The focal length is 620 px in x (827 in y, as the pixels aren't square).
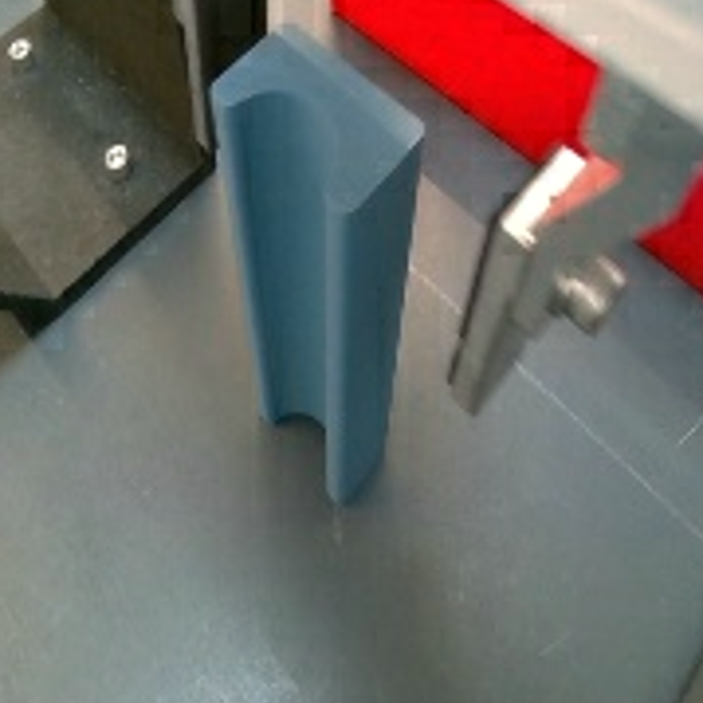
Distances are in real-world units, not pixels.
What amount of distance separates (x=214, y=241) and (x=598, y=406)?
14.4cm

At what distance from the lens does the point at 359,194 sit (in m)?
0.11

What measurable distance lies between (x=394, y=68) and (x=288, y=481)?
15.6 cm

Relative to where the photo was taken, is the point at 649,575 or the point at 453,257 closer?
the point at 649,575

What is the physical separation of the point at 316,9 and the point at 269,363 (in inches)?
6.78

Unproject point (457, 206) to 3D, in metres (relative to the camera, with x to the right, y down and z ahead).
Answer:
(0.041, -0.043, 0.244)

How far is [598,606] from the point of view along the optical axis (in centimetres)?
18.2

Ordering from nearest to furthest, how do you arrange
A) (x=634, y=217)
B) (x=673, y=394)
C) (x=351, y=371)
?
(x=634, y=217) < (x=351, y=371) < (x=673, y=394)

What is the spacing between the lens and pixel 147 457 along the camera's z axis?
196mm

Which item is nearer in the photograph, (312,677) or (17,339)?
(312,677)

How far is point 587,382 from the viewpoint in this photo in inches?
8.38

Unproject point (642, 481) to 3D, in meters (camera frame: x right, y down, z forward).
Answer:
(0.090, 0.030, 0.198)

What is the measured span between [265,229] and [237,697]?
9.7cm

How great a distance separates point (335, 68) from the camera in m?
0.12

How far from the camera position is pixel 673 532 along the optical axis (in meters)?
0.19

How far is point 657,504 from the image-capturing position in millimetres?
195

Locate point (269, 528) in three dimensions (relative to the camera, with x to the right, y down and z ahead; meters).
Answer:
(-0.026, 0.041, 0.188)

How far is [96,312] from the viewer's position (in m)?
0.22

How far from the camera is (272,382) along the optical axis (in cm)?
18.6

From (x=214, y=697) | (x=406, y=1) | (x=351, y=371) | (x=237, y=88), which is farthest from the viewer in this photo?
(x=406, y=1)

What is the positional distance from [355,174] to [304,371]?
0.263 ft

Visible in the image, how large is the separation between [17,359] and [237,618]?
10.8 centimetres

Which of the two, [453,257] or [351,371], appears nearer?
[351,371]
